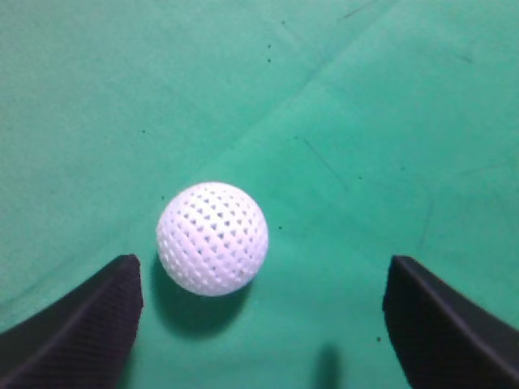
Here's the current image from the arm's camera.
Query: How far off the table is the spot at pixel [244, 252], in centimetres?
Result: 4.1 centimetres
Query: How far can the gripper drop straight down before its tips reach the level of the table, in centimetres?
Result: 4.8 centimetres
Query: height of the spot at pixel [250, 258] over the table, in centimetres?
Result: 4.0 centimetres
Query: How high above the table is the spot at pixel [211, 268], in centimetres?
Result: 4.2 centimetres
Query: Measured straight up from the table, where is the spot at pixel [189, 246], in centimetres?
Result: 4.2 centimetres
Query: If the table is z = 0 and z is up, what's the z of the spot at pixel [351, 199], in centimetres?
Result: 0.0 centimetres
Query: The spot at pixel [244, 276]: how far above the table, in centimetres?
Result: 3.8 centimetres
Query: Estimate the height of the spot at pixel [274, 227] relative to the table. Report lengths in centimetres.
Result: 0.0 centimetres
